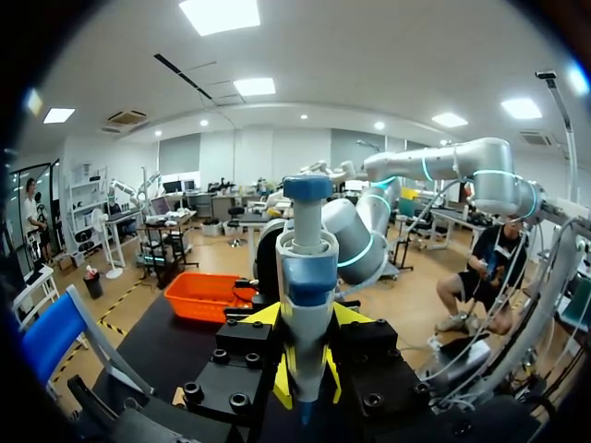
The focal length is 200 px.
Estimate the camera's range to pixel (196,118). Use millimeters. Somewhere near 3305 millimeters.
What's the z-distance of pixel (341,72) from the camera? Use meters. Estimated at 2.006 meters.
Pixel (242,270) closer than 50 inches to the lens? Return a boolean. False
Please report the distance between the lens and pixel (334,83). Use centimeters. 237.3 centimeters from the camera.
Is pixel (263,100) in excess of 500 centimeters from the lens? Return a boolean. False
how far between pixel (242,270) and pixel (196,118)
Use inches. Straight line: 138.0 inches.
